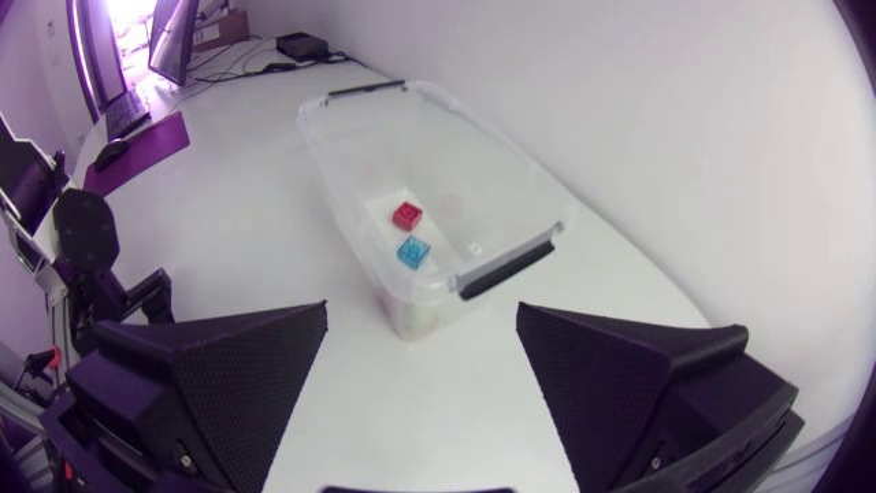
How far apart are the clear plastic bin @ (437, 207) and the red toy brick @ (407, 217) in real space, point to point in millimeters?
49 mm
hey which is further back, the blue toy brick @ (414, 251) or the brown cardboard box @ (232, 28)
The brown cardboard box
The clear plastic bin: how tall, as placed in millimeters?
179 mm
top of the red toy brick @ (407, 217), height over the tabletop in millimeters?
26 mm
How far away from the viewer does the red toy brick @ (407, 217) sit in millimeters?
440 mm
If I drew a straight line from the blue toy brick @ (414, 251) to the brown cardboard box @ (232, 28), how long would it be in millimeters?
2239 mm
